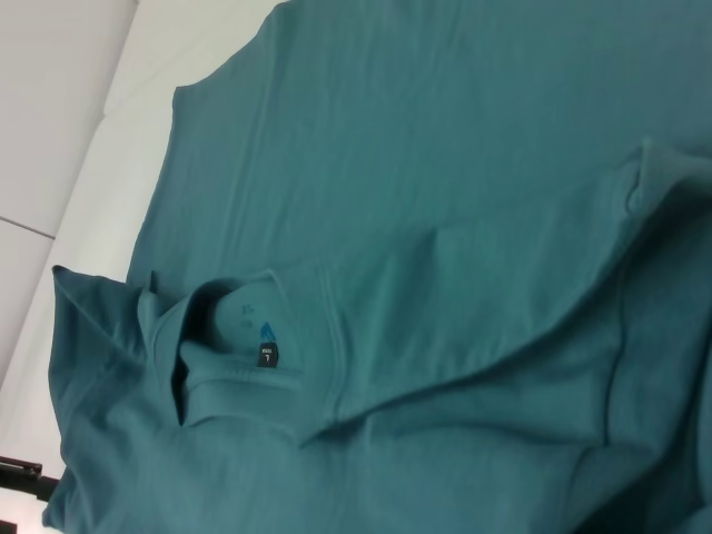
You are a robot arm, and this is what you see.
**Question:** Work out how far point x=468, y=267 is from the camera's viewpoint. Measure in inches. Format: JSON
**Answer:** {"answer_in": 11.1}

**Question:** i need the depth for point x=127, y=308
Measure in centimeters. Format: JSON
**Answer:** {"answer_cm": 50.0}

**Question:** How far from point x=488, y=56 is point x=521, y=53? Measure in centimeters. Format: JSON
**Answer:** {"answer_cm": 2.0}

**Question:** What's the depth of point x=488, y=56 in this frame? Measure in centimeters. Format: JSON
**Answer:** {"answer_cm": 32.9}

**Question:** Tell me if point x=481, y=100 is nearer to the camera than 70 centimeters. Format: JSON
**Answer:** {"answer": true}

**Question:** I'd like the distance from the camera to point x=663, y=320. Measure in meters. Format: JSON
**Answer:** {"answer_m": 0.223}

